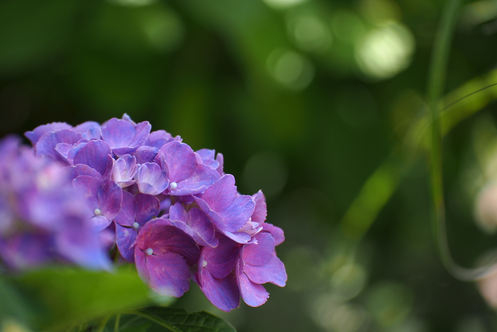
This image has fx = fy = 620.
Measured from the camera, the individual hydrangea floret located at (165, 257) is thirty-one centimetres away.
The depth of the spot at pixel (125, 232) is thirty centimetres.
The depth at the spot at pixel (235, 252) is thirty-two centimetres.
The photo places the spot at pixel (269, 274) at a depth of thirty-three centimetres.
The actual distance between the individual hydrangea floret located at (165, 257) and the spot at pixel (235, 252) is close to four centimetres.
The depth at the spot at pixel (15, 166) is twenty-four centimetres.
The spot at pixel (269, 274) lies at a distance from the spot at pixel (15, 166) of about fifteen centimetres.
